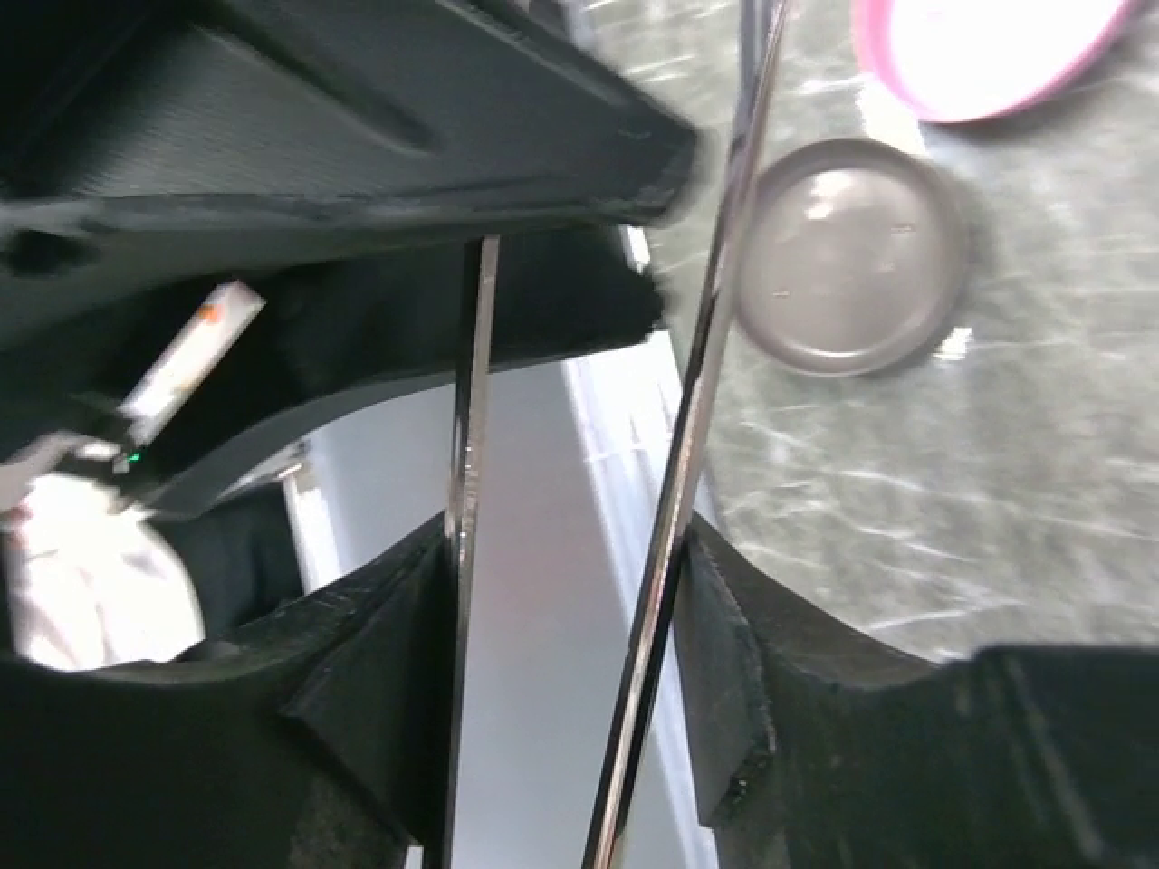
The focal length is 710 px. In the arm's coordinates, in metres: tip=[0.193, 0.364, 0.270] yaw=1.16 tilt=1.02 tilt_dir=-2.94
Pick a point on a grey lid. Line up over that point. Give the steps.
Grey lid: at (852, 276)
Going straight down, the gripper lands at: (954, 430)
Error right in the image ≈ -0.049 m
Error up in the image ≈ 0.075 m
Image right, in the arm's axes = (cos(yaw), sin(yaw)) = (cos(1.16), sin(1.16)) = (0.399, 0.917)
Image up, in the arm's axes = (-sin(yaw), cos(yaw)) = (-0.917, 0.399)
Move = error right × image right + error up × image up = -0.049 × (0.399, 0.917) + 0.075 × (-0.917, 0.399) = (-0.088, -0.015) m
New position = tip + move = (0.193, 0.364) + (-0.088, -0.015) = (0.105, 0.349) m
Length of the move = √((-0.088)² + (-0.015)²) = 0.089 m
Lined up before moving (within 0.02 m)? 0.089 ≥ 0.02, so no
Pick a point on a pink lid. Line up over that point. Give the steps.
Pink lid: at (960, 62)
Going straight down, the gripper lands at: (954, 430)
Error right in the image ≈ -0.002 m
Error up in the image ≈ 0.166 m
Image right, in the arm's axes = (cos(yaw), sin(yaw)) = (cos(1.16), sin(1.16)) = (0.399, 0.917)
Image up, in the arm's axes = (-sin(yaw), cos(yaw)) = (-0.917, 0.399)
Move = error right × image right + error up × image up = -0.002 × (0.399, 0.917) + 0.166 × (-0.917, 0.399) = (-0.153, 0.064) m
New position = tip + move = (0.193, 0.364) + (-0.153, 0.064) = (0.040, 0.428) m
Length of the move = √((-0.153)² + 0.064²) = 0.166 m
Lined up before moving (within 0.02 m)? 0.166 ≥ 0.02, so no
